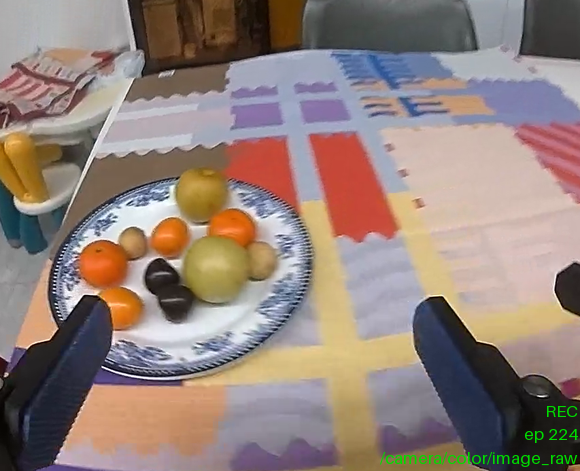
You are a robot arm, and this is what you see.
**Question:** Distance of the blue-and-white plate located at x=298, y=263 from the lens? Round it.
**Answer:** Approximately 33 cm

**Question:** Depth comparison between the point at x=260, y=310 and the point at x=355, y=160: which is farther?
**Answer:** The point at x=355, y=160

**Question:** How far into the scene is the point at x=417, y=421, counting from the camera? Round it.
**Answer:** Approximately 24 cm

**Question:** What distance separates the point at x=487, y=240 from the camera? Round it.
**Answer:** Approximately 35 cm

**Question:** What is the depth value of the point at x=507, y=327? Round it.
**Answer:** Approximately 29 cm

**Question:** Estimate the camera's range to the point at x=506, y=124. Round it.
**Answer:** Approximately 51 cm

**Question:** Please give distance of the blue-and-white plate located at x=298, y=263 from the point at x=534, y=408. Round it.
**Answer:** Approximately 26 cm

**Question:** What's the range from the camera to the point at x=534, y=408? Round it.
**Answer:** Approximately 7 cm

